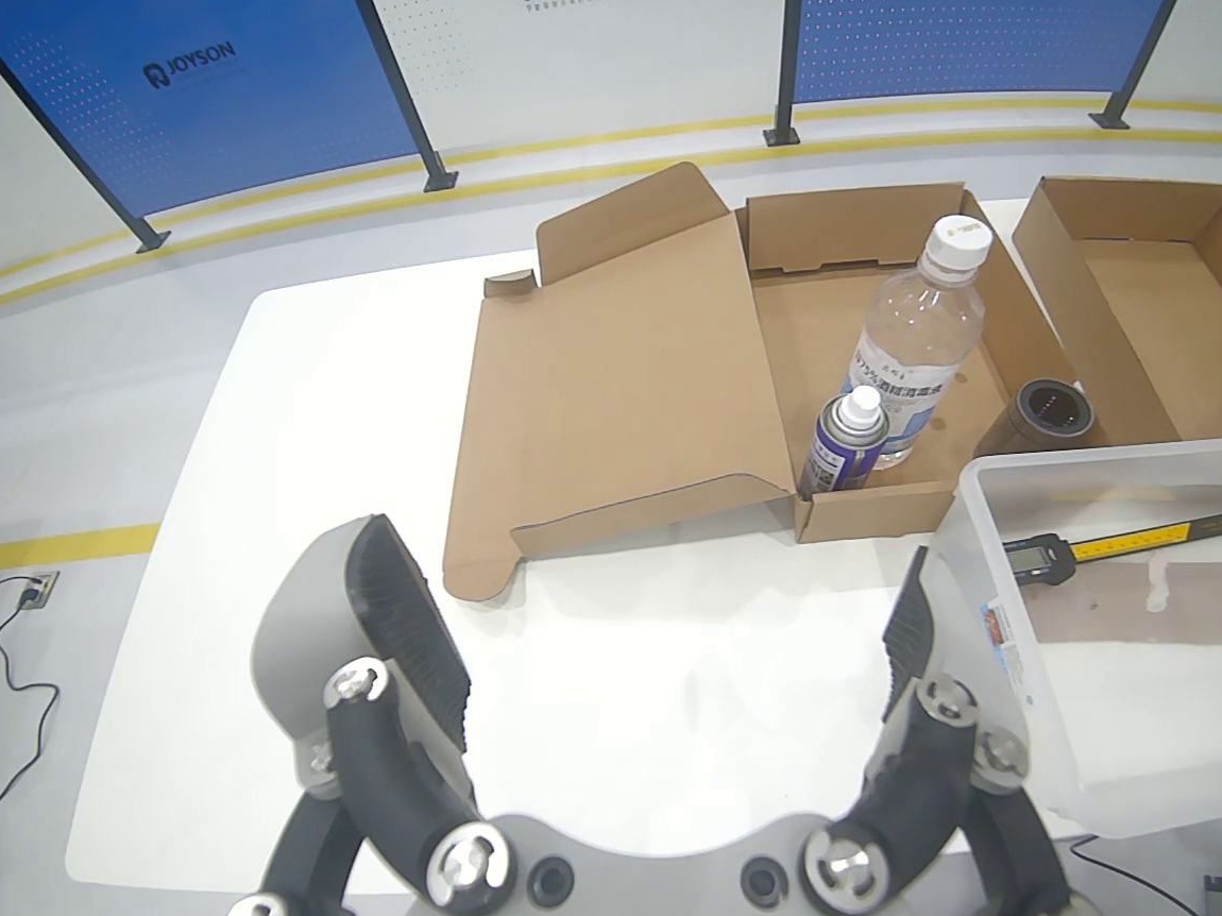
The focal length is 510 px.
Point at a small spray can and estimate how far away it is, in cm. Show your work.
Pixel: (853, 424)
Edge pixels: (815, 436), (878, 455)
Size in pixels = √((878 − 815)² + (455 − 436)²) = 66 px
Real size ≈ 4.0 cm
Distance from the camera = focal length × real size / size in pixels = 510 × 4.0 / 66 = 30.9 cm
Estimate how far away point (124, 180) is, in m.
2.05
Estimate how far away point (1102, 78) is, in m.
1.91
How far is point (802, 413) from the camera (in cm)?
43.4
